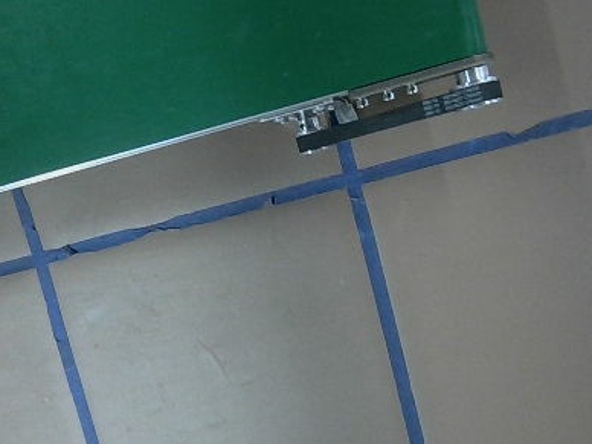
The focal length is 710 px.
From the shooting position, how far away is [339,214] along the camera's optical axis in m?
0.481

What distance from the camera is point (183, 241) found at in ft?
1.645

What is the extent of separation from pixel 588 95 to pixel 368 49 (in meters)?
0.155

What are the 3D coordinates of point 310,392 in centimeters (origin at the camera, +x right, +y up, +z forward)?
(1.0, -12.1, 49.7)

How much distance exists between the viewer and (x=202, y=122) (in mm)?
413

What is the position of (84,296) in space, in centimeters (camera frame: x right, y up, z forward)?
(-15.6, -5.5, 51.9)

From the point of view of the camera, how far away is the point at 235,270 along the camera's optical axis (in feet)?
1.632

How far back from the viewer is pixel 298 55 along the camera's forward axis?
40.0 centimetres

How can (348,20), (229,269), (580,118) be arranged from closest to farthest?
(348,20)
(580,118)
(229,269)

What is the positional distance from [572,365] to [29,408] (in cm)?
39.7

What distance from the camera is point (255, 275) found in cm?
49.5

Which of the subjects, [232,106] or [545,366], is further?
[545,366]

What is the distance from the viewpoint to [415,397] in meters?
0.485

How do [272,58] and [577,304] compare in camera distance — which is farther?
[577,304]

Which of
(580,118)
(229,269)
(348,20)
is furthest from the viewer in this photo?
(229,269)

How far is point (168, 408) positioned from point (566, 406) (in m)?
0.280

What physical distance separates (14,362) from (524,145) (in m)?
0.401

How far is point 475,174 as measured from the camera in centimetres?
46.3

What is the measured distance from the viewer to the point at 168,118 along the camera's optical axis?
0.417 meters

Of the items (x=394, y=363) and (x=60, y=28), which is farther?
(x=394, y=363)

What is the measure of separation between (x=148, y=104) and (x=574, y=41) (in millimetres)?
266

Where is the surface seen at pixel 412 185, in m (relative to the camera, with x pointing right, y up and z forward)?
(0.078, 0.024, 0.471)

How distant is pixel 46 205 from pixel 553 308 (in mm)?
362
